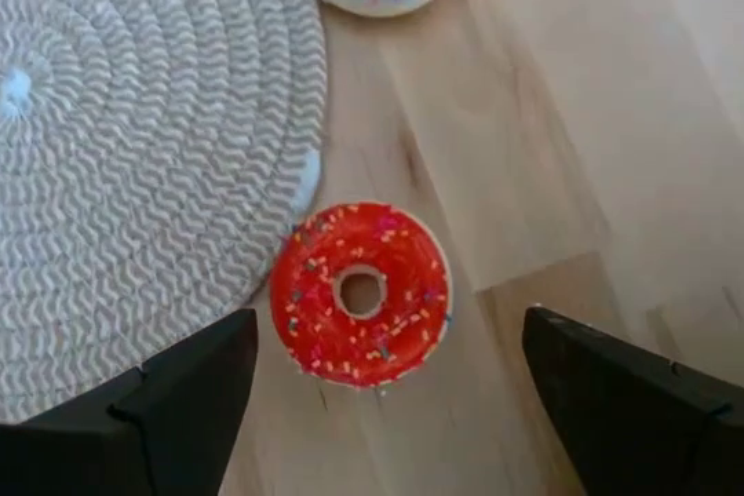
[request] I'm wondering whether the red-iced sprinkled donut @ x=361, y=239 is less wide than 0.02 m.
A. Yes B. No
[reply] B
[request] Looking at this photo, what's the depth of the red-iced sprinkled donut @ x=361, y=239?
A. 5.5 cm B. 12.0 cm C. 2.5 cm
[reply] B
